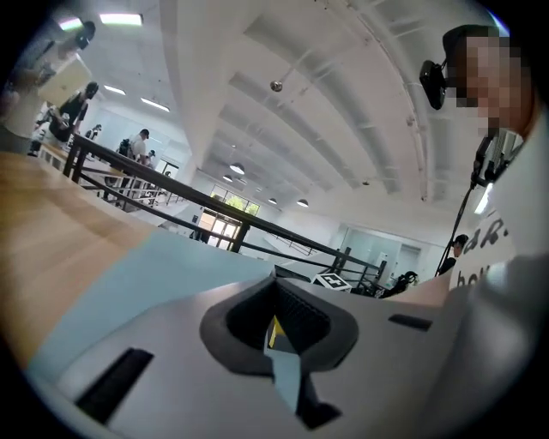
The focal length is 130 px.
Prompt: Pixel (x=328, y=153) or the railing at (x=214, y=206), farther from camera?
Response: Pixel (x=328, y=153), by depth.

